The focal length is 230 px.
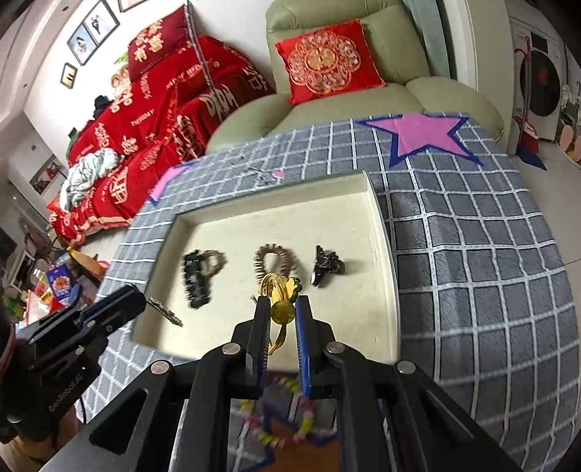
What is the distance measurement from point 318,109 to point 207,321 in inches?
31.25

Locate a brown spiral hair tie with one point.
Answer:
[274,258]

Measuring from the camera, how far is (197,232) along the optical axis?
0.345 m

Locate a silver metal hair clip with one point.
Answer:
(166, 311)

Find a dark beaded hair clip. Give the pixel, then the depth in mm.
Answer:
(196, 278), 267 mm

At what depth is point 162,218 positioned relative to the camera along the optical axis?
1.391 ft

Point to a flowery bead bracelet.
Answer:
(283, 415)

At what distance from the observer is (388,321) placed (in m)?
0.181

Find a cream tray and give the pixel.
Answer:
(378, 229)

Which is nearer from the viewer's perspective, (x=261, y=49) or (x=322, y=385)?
(x=322, y=385)

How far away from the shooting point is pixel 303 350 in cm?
7.3

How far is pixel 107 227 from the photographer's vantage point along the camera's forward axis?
58.75 inches

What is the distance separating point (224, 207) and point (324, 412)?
0.283 meters

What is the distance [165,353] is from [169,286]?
99 millimetres

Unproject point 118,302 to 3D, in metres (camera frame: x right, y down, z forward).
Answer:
(-0.124, 0.047, 0.129)

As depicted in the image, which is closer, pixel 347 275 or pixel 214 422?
pixel 214 422

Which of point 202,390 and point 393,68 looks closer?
point 202,390

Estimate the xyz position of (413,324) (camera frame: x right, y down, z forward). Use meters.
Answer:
(0.108, 0.075, 0.172)

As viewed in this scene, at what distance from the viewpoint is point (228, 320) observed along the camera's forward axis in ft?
0.758

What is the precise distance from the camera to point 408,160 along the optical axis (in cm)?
29.5

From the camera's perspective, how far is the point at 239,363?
0.229 ft

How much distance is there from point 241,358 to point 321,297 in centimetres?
15.3

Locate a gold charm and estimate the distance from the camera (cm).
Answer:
(281,313), 12.2 cm
